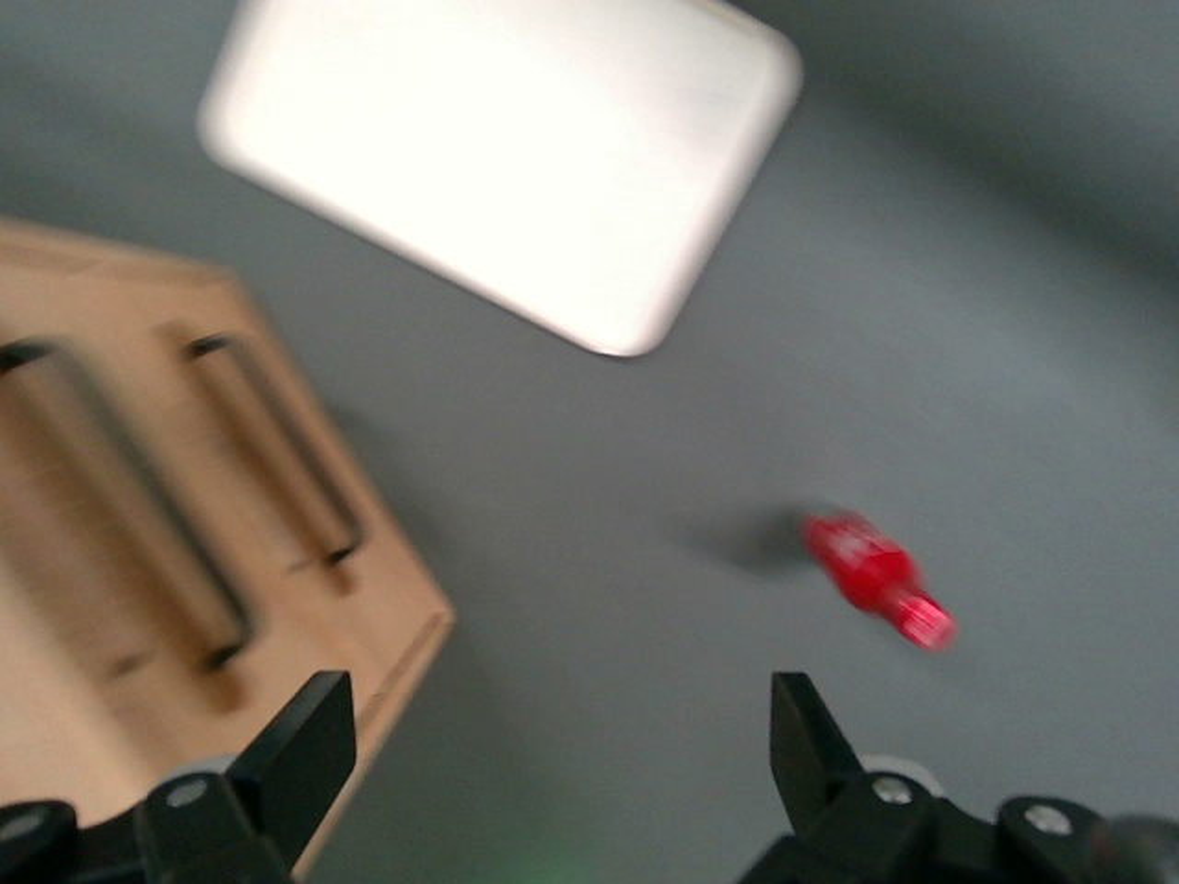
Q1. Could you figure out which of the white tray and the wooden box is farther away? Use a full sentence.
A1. Between the white tray and the wooden box, the one lying at greater depth is the white tray.

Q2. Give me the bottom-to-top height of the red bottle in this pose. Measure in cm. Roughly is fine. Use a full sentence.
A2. In this pose, the height of the red bottle is 15 centimeters.

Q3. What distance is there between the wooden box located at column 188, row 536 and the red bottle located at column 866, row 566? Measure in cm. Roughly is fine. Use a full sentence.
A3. From the wooden box located at column 188, row 536 to the red bottle located at column 866, row 566 it is 41 centimeters.

